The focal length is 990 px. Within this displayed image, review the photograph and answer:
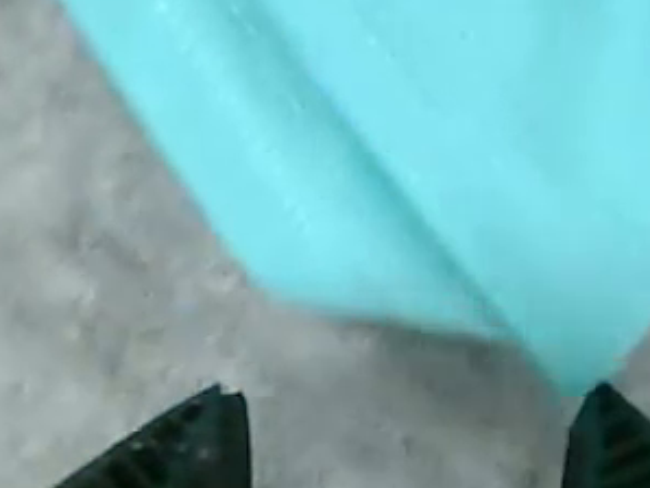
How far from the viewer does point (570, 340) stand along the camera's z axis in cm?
13.9

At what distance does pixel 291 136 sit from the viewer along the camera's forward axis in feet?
0.433

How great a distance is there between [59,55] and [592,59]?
2.65 inches

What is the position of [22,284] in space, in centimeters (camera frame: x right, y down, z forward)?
(-4.4, 0.6, 14.3)

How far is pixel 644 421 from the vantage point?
11.9 centimetres

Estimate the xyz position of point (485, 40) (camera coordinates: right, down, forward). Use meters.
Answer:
(0.020, -0.025, 0.126)

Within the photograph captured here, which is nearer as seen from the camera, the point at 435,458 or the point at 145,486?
the point at 145,486

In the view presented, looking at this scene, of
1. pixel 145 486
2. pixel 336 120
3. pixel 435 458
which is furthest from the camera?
pixel 435 458

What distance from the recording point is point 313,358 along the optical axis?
14.7cm

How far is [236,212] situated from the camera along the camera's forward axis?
0.450ft

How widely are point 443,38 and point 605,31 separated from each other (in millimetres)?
19

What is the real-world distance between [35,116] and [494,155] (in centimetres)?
6.1

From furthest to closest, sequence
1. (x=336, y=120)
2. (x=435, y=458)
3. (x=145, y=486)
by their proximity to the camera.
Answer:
(x=435, y=458), (x=336, y=120), (x=145, y=486)

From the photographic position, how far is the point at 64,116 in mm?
132

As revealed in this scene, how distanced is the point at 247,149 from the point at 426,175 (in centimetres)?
2.4

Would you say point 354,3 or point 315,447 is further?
point 315,447

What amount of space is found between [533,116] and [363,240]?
1.08 inches

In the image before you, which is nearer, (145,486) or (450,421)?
(145,486)

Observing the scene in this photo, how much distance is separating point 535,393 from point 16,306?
0.078m

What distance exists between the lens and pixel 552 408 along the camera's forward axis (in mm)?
149

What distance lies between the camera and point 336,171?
5.26 inches

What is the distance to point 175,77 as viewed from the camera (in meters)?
0.129

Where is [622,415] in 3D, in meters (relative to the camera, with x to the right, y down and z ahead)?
(0.036, 0.021, 0.122)
